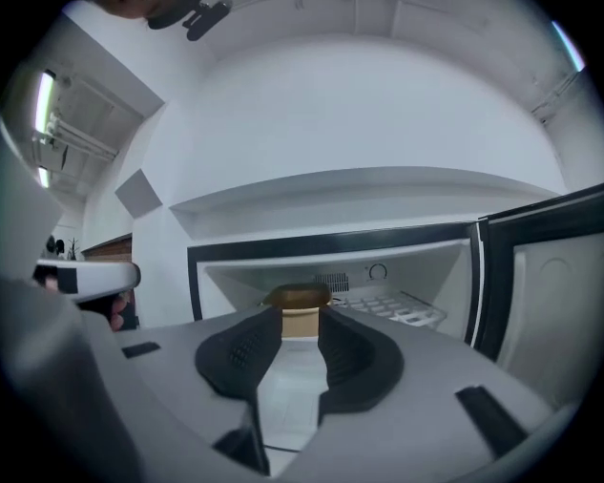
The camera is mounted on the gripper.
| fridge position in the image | [417, 275] |
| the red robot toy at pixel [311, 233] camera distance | can't see any red robot toy |
